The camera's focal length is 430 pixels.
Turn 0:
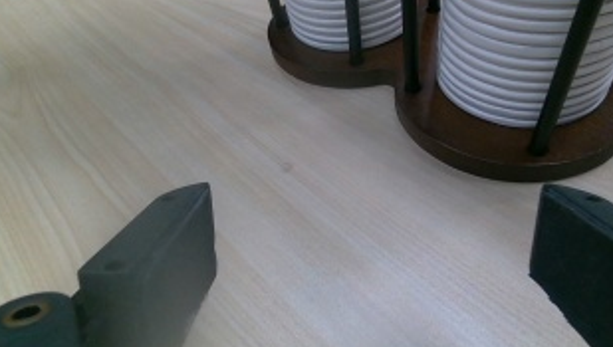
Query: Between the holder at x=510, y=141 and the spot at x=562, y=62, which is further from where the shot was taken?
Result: The holder at x=510, y=141.
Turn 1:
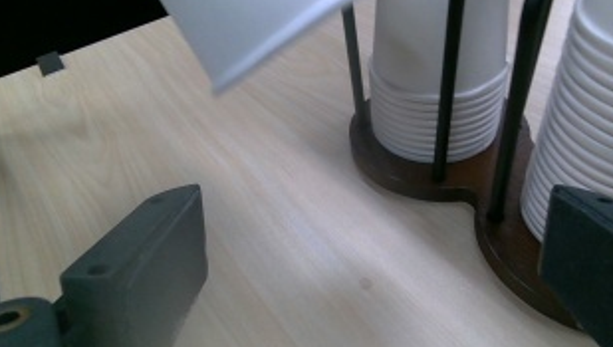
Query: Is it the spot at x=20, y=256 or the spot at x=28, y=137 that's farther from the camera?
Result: The spot at x=28, y=137.
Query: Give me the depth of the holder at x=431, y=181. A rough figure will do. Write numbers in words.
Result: Twenty-three centimetres.
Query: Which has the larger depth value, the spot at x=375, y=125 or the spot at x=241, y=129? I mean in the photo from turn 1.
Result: The spot at x=241, y=129.
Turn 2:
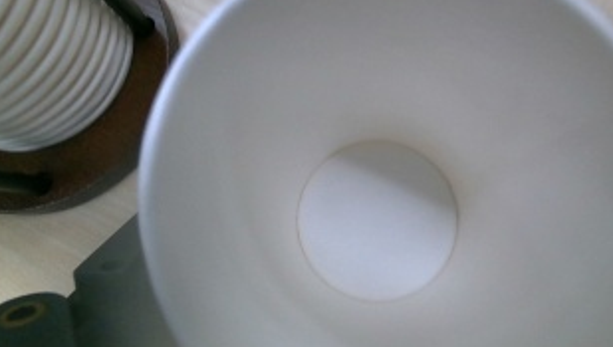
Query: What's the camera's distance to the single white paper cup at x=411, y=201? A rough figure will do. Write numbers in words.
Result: Fourteen centimetres.
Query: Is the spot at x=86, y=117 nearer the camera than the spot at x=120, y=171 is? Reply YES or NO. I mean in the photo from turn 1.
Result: NO.
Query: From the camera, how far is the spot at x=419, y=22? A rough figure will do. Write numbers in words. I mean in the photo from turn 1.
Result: Nineteen centimetres.
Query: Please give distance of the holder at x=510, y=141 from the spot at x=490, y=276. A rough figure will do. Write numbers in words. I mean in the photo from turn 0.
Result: Six centimetres.
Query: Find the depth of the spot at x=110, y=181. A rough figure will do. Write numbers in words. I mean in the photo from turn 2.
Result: Fifteen centimetres.
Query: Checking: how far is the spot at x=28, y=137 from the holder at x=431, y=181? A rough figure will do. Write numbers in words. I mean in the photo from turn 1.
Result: Thirty centimetres.
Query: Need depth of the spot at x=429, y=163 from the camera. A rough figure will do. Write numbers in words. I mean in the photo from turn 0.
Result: Nineteen centimetres.
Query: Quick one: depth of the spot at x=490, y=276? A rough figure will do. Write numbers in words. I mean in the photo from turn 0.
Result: Fifteen centimetres.
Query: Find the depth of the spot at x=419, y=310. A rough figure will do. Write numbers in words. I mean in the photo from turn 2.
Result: Ten centimetres.
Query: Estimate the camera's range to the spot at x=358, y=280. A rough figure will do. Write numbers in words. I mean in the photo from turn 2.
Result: Fourteen centimetres.
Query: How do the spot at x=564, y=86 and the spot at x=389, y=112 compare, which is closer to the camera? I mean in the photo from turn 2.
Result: The spot at x=564, y=86.
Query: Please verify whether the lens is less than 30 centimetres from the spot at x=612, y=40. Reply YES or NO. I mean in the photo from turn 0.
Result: YES.
